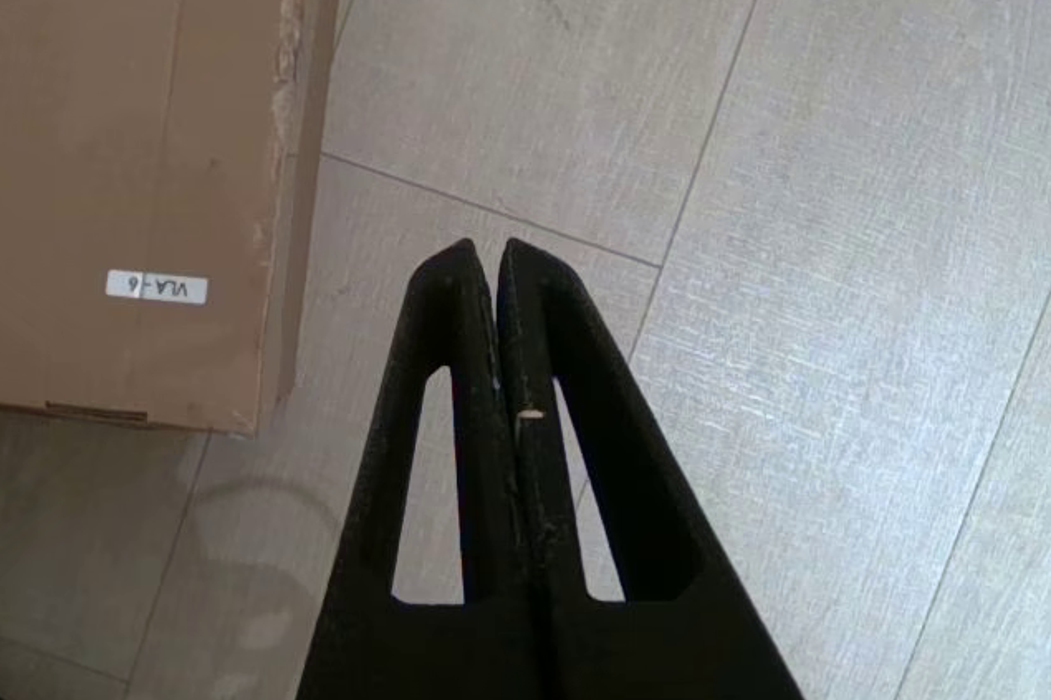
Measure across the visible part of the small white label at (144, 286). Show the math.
Physical span ≈ 4.3 cm
Endpoints: (106, 283), (207, 291)
Apparent span = √((207 - 106)² + (291 - 283)²) = 101 px
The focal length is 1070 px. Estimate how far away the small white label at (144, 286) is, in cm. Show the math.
Distance = focal length · physical span / apparent span = 1070 · 4.3 / 101 = 45.6 cm
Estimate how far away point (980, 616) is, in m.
0.654
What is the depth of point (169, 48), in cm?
45.7
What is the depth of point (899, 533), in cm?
65.0
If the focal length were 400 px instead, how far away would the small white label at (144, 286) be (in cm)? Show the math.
Distance = focal length · physical span / apparent span = 400 · 4.3 / 101 = 17.0 cm
